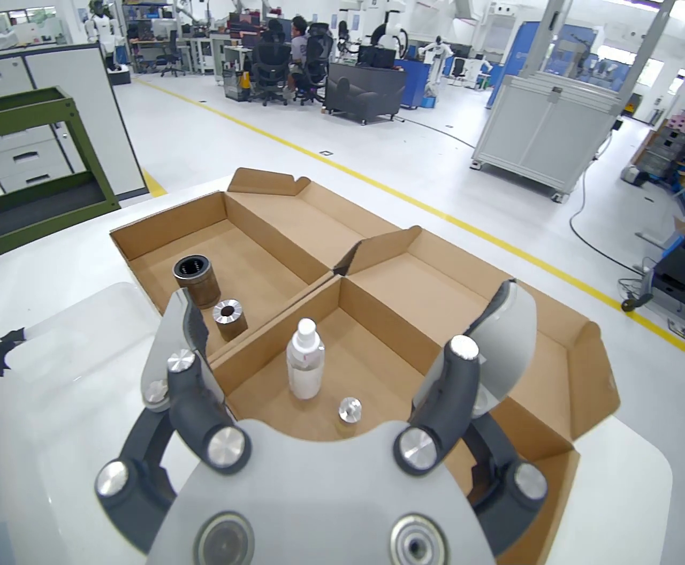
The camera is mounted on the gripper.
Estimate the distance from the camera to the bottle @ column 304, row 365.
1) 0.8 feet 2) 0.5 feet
1) 0.8 feet
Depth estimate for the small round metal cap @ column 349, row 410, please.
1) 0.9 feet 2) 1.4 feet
1) 0.9 feet
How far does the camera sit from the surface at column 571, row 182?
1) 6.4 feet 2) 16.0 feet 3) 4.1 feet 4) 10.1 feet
1) 6.4 feet
